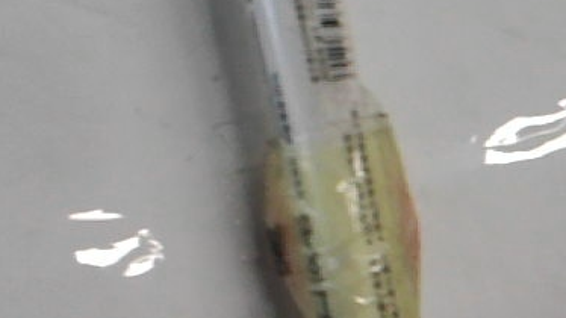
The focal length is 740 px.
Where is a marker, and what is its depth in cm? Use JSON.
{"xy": [341, 223], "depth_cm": 12.2}
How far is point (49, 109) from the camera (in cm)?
12.6
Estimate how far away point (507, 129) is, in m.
0.163
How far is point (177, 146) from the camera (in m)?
0.135
